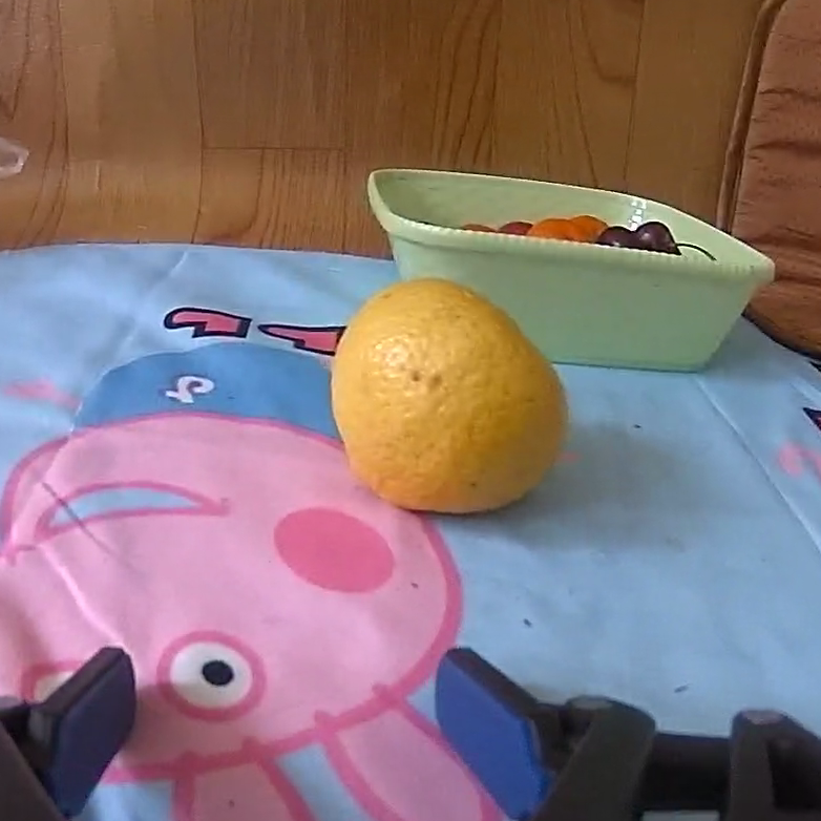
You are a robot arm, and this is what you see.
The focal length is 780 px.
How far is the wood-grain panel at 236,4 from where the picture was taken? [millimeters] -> 389 mm.
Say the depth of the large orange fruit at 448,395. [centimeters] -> 18.1 cm.
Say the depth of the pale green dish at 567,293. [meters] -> 0.276 m.
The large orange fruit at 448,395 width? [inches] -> 2.4 in.
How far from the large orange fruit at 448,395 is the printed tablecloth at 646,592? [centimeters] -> 7.3 cm.
